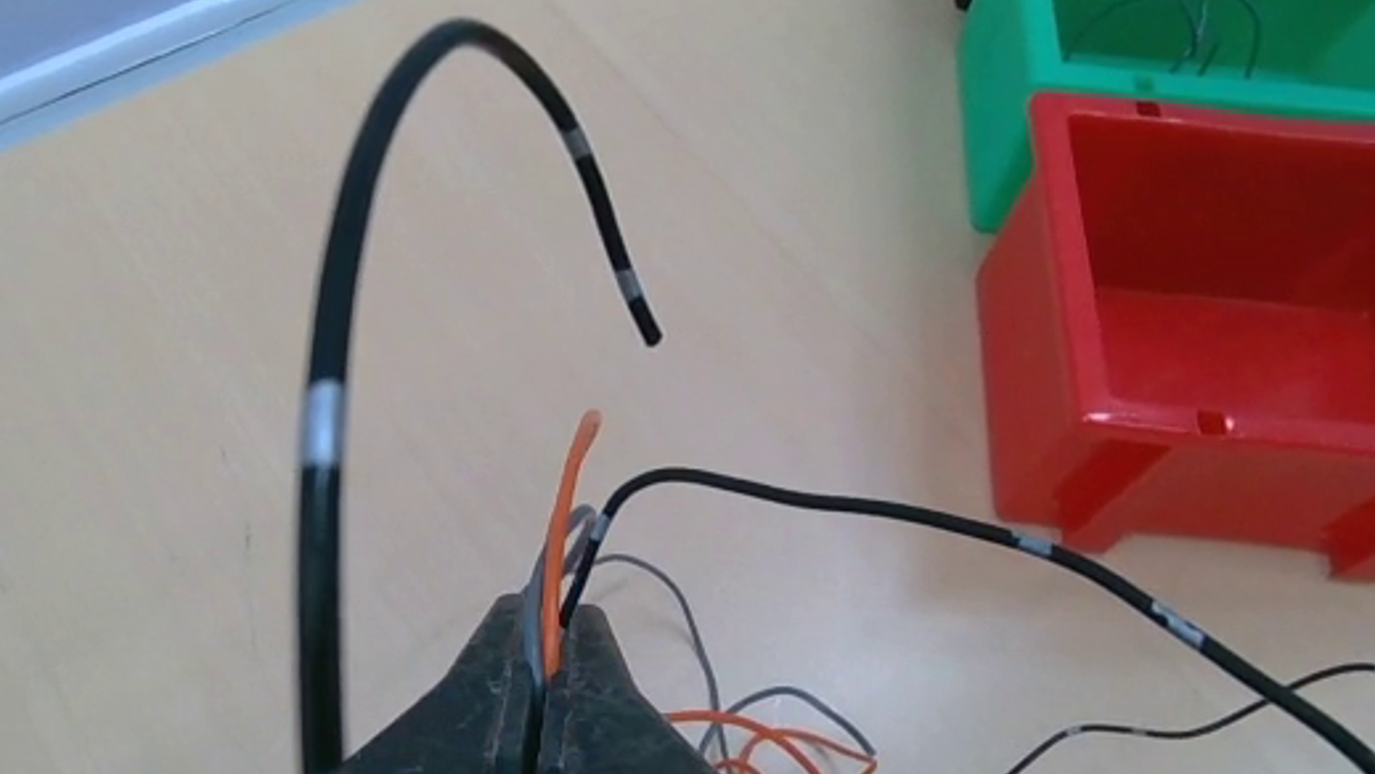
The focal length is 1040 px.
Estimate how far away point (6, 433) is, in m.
0.339
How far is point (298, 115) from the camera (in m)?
0.402
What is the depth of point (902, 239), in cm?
38.5
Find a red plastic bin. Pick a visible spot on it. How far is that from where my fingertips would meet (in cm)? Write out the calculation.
Where the fingertips would meet: at (552, 618), depth ≈ 14.9 cm
Red plastic bin: at (1206, 279), depth ≈ 36.6 cm
Forward = object depth - fingertip depth = 36.6 - 14.9 = 21.7 cm
Right of the fingertips ≈ 22.4 cm
Down from the fingertips ≈ -9.6 cm
Distance = √(forward² + right² + down²) = √(21.7² + 22.4² + (-9.6)²) = 32.6 cm
